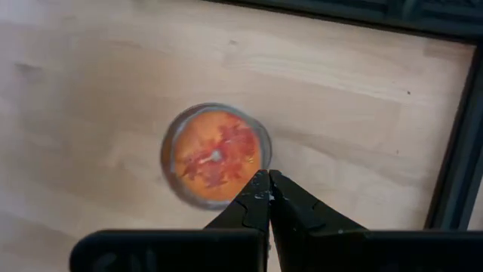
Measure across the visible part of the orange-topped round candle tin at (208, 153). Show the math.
Actual size ≈ 8.0 cm
Opposite edges: (172, 187), (249, 117)
Size in pixels = √((249 - 172)² + (187 - 117)²) = 104 px
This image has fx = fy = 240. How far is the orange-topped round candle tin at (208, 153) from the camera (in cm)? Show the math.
Depth = focal length · actual size / size in pixels = 240 · 8.0 / 104 = 18.5 cm
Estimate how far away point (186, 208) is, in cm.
26.6
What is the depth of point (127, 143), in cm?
27.9
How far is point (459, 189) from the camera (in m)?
0.210
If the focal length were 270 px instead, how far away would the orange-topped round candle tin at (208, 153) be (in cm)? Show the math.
Depth = focal length · actual size / size in pixels = 270 · 8.0 / 104 = 20.8 cm
